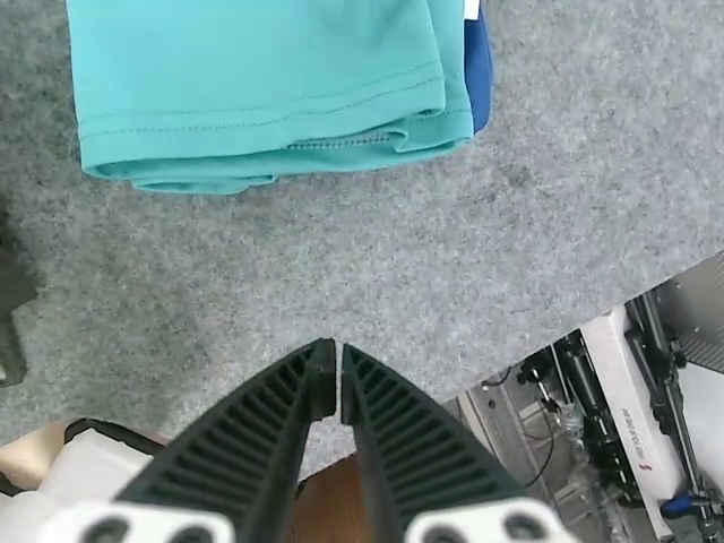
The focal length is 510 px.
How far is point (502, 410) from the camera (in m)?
1.230
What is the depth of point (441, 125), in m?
0.203
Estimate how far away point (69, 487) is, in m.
0.234
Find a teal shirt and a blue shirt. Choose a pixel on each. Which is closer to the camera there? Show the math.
Teal shirt: pixel (260, 80), depth ≈ 19.4 cm
Blue shirt: pixel (479, 69), depth ≈ 21.7 cm
Compare the depths: 19.4 < 21.7
Closer to the camera: teal shirt
